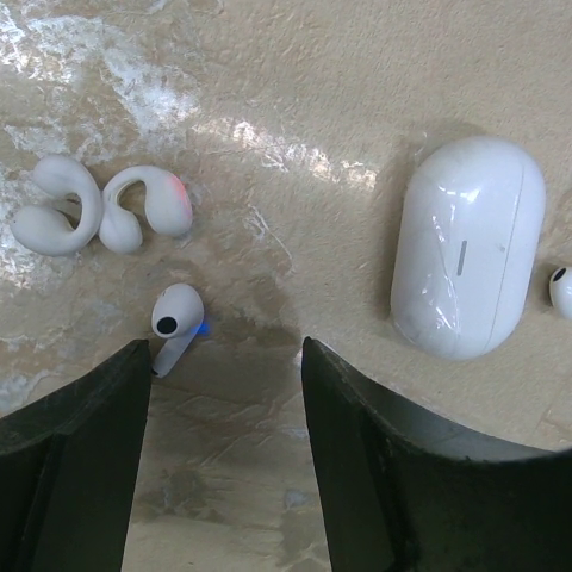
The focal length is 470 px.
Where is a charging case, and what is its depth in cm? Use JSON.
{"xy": [474, 201], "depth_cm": 12.8}
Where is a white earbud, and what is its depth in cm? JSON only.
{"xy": [41, 229], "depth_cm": 12.6}
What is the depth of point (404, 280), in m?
0.140
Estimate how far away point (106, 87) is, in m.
0.132
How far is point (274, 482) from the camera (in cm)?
17.0
